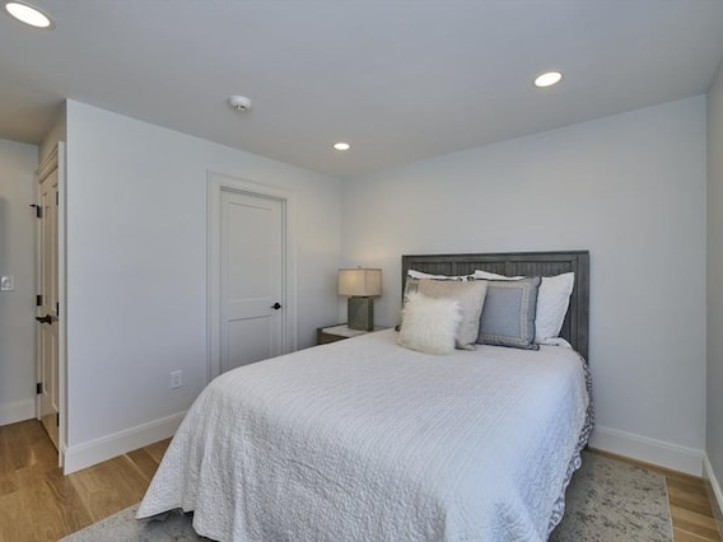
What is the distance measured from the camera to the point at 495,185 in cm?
286

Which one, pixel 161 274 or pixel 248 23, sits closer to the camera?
pixel 248 23

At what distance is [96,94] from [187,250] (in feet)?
3.69

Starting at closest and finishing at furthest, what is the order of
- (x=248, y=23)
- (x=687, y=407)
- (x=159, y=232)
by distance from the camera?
(x=248, y=23) < (x=687, y=407) < (x=159, y=232)

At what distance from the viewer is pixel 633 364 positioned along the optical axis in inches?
89.0

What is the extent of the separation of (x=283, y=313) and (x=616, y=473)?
290 centimetres

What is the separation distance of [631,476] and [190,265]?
334 cm

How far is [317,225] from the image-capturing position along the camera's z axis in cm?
385

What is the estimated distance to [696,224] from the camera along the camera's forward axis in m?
2.04

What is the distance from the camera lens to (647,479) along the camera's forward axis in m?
2.04

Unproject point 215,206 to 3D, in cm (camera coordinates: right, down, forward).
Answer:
(-121, -54, 296)

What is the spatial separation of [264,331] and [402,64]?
2.61 m

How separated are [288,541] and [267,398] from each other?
0.50m

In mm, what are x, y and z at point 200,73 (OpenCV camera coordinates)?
(-864, -1067, 1916)

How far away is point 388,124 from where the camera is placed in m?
2.53

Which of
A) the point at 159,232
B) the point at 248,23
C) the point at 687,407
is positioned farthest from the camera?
the point at 159,232

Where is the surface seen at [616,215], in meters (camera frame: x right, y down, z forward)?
(1.73, -0.38, 2.32)

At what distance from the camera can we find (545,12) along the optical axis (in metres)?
1.40

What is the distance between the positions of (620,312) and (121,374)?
3.43 metres

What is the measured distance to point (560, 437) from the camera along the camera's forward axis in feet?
4.91

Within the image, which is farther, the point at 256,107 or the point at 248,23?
the point at 256,107

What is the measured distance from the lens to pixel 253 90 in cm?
209

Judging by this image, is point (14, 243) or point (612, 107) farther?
point (14, 243)
